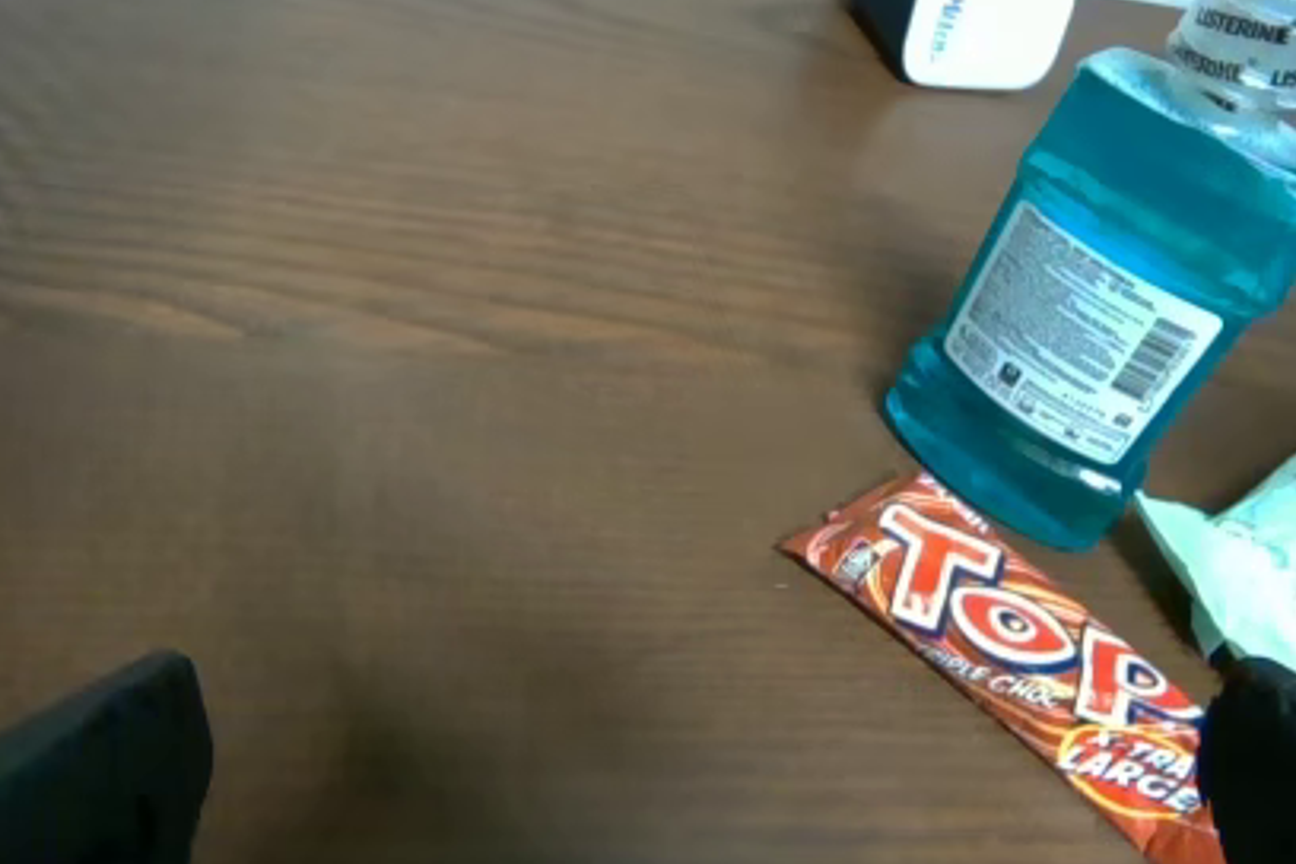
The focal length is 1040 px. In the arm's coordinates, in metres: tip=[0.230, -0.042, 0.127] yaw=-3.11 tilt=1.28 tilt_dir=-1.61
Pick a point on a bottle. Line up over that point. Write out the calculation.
Bottle: at (1161, 220)
Where the gripper would land: below the image
Gap right in the image: about 0.118 m
Gap up in the image: about 0.150 m
Image right, in the arm's axes = (cos(yaw), sin(yaw)) = (cos(-3.11), sin(-3.11)) = (-1.000, -0.032)
Image up, in the arm's axes = (-sin(yaw), cos(yaw)) = (0.032, -1.000)
Move = gap right * image right + gap up * image up = 0.118 * (-1.000, -0.032) + 0.150 * (0.032, -1.000) = (-0.113, -0.154) m
New position = tip + move = (0.230, -0.042) + (-0.113, -0.154) = (0.117, -0.196) m
Length of the move = sqrt((-0.113)^2 + (-0.154)^2) = 0.191 m
Lined up before moving (within 0.02 m)? 0.191 >= 0.02, so no
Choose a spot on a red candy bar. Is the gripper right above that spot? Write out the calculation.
Red candy bar: at (900, 551)
Where the gripper would land: below the image
Gap right in the image: about 0.084 m
Gap up in the image: about 0.116 m
Image right, in the arm's axes = (cos(yaw), sin(yaw)) = (cos(-3.11), sin(-3.11)) = (-1.000, -0.032)
Image up, in the arm's axes = (-sin(yaw), cos(yaw)) = (0.032, -1.000)
Move = gap right * image right + gap up * image up = 0.084 * (-1.000, -0.032) + 0.116 * (0.032, -1.000) = (-0.080, -0.119) m
New position = tip + move = (0.230, -0.042) + (-0.080, -0.119) = (0.150, -0.161) m
Length of the move = sqrt((-0.080)^2 + (-0.119)^2) = 0.143 m
Lined up (within 0.02 m)? 0.143 >= 0.02, so no
